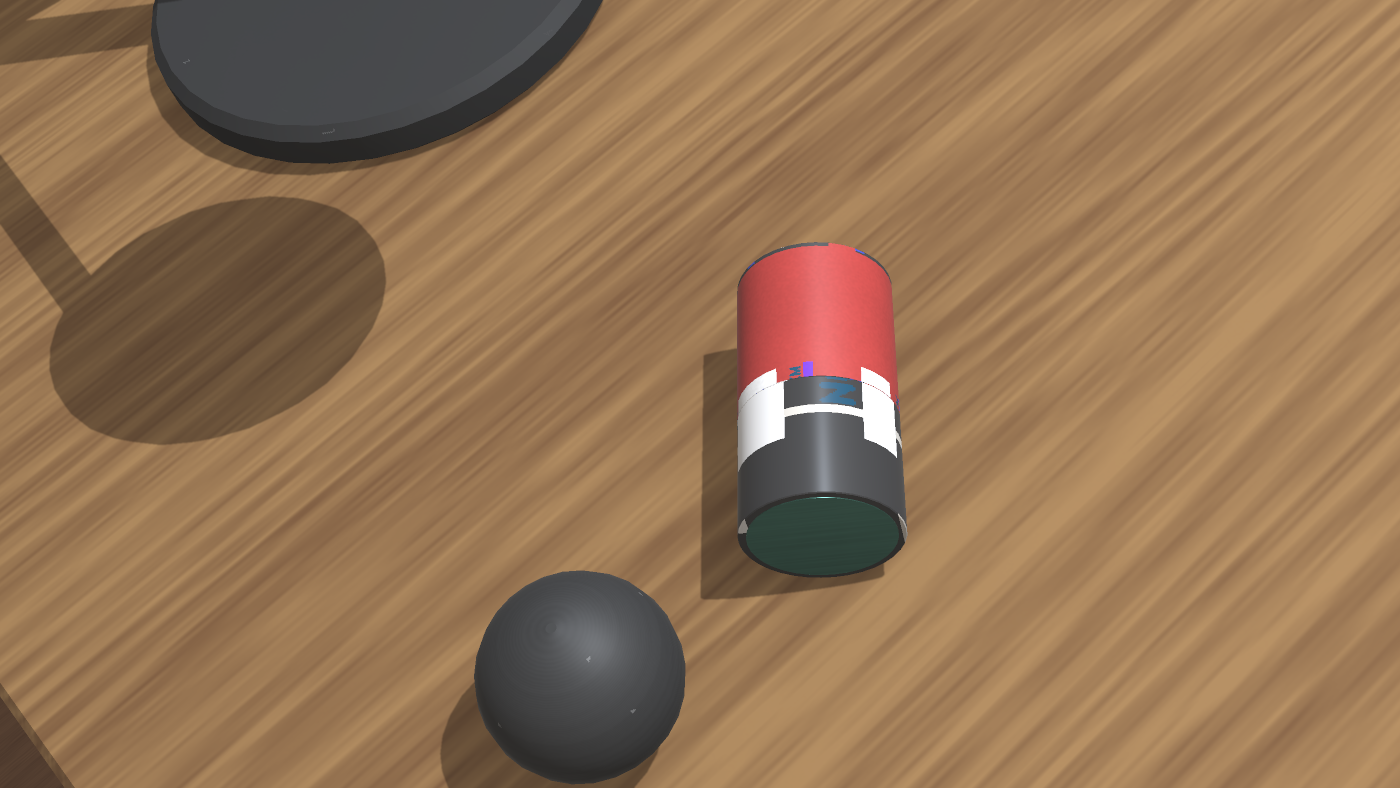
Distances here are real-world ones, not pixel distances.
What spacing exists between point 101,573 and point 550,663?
13.6cm

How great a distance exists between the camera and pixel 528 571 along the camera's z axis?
0.382 m

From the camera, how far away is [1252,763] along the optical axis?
1.068ft

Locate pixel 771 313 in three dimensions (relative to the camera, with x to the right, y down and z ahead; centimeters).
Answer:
(1.4, -1.6, 36.6)

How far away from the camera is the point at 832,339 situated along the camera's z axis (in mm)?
359

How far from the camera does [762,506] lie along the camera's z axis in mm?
343

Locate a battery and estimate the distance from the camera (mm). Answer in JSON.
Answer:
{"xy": [818, 413], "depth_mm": 349}

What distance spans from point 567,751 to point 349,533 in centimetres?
9.5

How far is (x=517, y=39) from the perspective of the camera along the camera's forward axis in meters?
0.455

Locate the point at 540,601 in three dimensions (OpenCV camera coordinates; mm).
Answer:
(-29, 38, 331)

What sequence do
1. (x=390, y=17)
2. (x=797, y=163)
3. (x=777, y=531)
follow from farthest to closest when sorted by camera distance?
(x=390, y=17) > (x=797, y=163) > (x=777, y=531)

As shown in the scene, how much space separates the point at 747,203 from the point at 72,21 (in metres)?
0.223

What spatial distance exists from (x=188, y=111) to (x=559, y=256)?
11.9 cm

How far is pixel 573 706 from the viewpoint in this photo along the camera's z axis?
0.322m

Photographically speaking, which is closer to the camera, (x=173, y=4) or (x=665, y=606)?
(x=665, y=606)

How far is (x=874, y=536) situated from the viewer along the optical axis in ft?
1.152

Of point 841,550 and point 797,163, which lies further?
point 797,163

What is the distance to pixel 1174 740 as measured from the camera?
331 mm
